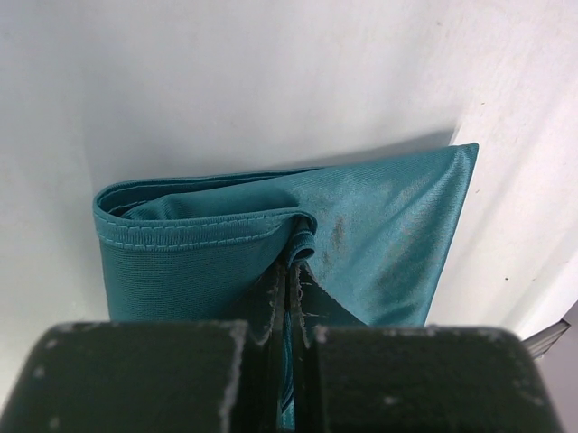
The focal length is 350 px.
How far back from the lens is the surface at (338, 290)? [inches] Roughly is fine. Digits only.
7
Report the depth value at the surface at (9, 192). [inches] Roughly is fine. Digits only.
4
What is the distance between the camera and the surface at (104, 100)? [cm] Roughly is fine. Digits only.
9
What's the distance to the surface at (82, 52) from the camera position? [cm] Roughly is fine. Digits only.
8
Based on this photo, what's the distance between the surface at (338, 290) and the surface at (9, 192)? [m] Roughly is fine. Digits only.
0.14
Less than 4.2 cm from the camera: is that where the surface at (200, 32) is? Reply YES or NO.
NO
